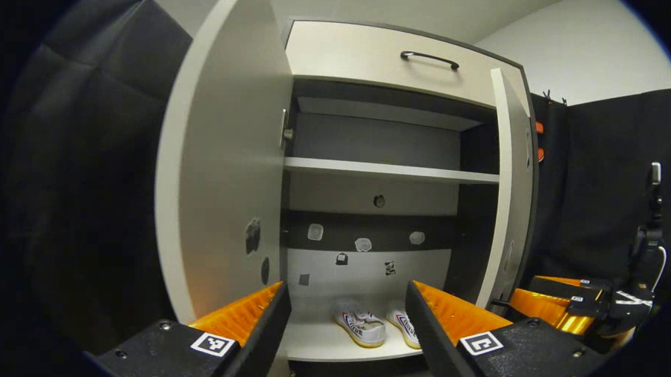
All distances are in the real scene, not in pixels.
How far do you reckon pixel 352,58 is from pixel 551,195? Reply in plain English.
Answer: It comes to 104.1 centimetres.
From the camera, how far is pixel 401,358? Reply in plain English.
Answer: About 37.4 centimetres.
depth from camera for pixel 274,105
Reply in plain English.
Answer: Roughly 25.1 centimetres.
Can you tell how far pixel 268,217 is from the camera? Reply in plain English.
Answer: Maybe 26.6 centimetres.
Give me the range from the camera to pixel 453,109. Reply in plain English.
Answer: It's 41.9 centimetres away.
How much is the distance from pixel 268,217 to pixel 453,109? Reply in plain English.
Answer: Around 41.8 centimetres, point to point.
